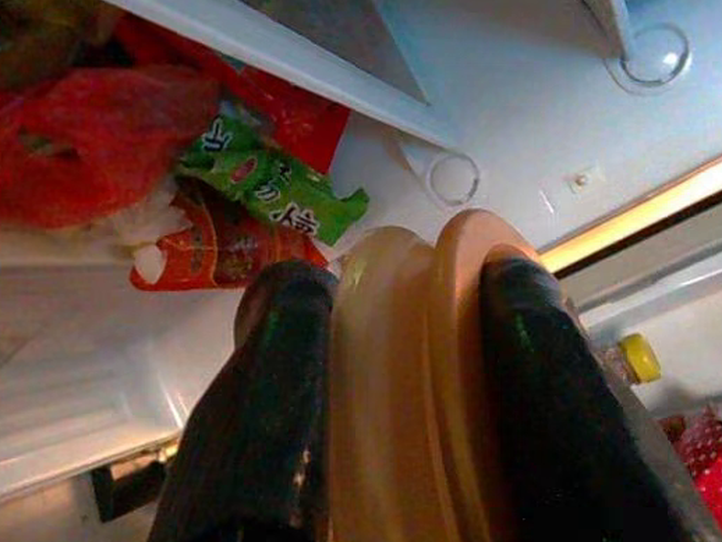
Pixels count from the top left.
Estimate, in the real 3D scene, the distance from pixel column 535, row 386 to pixel column 404, row 188. Reply in plain English. The Euclidean distance from pixel column 535, row 386 to pixel column 404, row 188 measures 18.8 inches.
Work out whether pixel column 577, row 82 or pixel column 108, row 63 is the more distant one. Reply in plain English. In this photo, of pixel column 577, row 82 and pixel column 108, row 63, the more distant one is pixel column 577, row 82.
Can you tell how far pixel column 521, row 195 is from the camera? Reply in plain English. Pixel column 521, row 195 appears at a camera distance of 19.4 inches.
Range to pixel column 404, row 188? Reply in plain English. The depth at pixel column 404, row 188 is 21.0 inches.
closest to cam between pixel column 535, row 386 and pixel column 641, row 218? Reply in plain English. Between pixel column 535, row 386 and pixel column 641, row 218, the one more in the foreground is pixel column 535, row 386.
What's the distance from my viewpoint to pixel column 152, row 269? Reply in plain English. From the viewpoint of this photo, pixel column 152, row 269 is 15.9 inches away.
